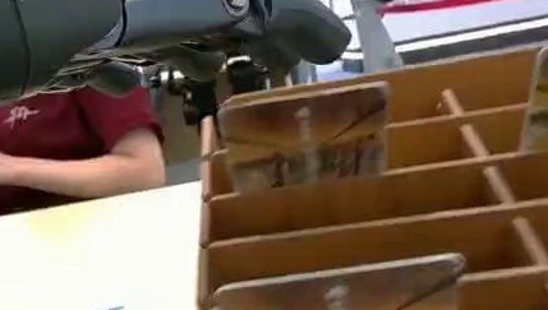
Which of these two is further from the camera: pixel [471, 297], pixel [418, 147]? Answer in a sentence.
Of pixel [471, 297] and pixel [418, 147], the one farther from the camera is pixel [418, 147].
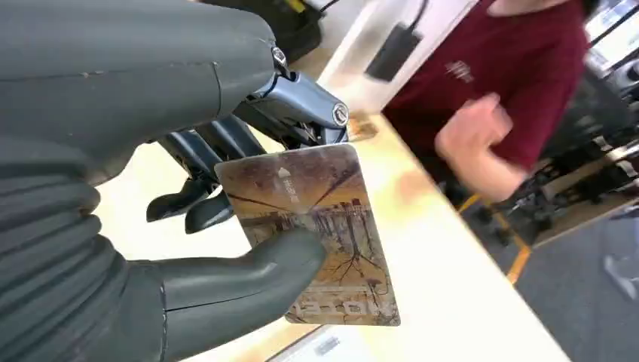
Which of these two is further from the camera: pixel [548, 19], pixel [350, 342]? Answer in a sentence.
Of pixel [548, 19] and pixel [350, 342], the one farther from the camera is pixel [548, 19].
